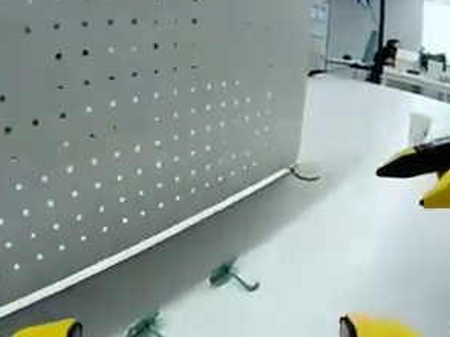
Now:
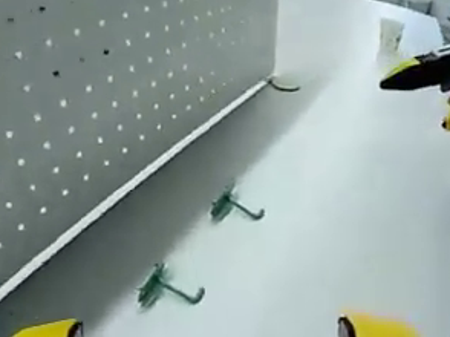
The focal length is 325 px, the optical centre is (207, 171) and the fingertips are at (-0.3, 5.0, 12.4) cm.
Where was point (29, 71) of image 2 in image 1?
[70, 129]
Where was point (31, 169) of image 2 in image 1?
[58, 211]
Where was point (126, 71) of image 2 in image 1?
[152, 144]
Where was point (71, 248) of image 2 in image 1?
[78, 288]
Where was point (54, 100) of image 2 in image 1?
[87, 157]
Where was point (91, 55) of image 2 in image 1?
[123, 126]
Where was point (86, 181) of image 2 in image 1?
[104, 232]
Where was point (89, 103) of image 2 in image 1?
[116, 166]
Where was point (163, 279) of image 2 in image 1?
[153, 327]
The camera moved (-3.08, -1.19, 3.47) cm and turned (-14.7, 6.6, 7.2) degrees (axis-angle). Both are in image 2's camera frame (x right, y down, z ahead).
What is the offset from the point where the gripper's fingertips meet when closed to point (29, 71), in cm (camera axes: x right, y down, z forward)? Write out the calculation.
Match in image 1: (70, 129)
Lens distortion: too large to triangulate
Estimated depth ≈ 19.8 cm
Right of the camera ≈ -12.7 cm
Down from the camera ≈ -7.1 cm
From the fingertips = (right, down, depth) - fingertips = (-12.7, -7.1, 19.8) - (-0.3, 5.0, 12.4) = (-12.4, -12.1, 7.4) cm
If I closed now, would that point be between the fingertips? no
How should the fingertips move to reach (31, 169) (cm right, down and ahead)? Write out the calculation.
Match in image 1: (58, 211)
Lens distortion: too large to triangulate
Estimated depth ≈ 23.0 cm
Right of the camera ≈ -14.0 cm
Down from the camera ≈ -0.2 cm
From the fingertips = (right, down, depth) - fingertips = (-14.0, -0.2, 23.0) - (-0.3, 5.0, 12.4) = (-13.7, -5.2, 10.6) cm
If I closed now, would that point be between the fingertips? no
